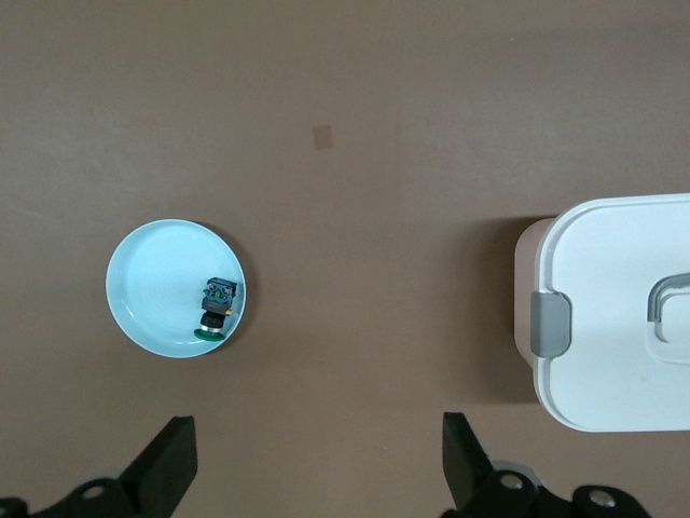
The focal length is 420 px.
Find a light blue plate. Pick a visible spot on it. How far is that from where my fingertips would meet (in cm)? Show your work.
Where the fingertips would meet: at (322, 421), depth: about 16.4 cm
Light blue plate: at (162, 267), depth: about 56.0 cm
Ahead = object depth - fingertip depth = 56.0 - 16.4 = 39.6 cm
Right of the fingertips: about -24.0 cm
Down from the fingertips: about -5.8 cm
Total distance = sqrt(ahead^2 + right^2 + down^2) = sqrt(39.6^2 + (-24.0)^2 + (-5.8)^2) = 46.7 cm
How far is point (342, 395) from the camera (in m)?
0.580
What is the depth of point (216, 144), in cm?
53.8
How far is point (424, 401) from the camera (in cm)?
57.9
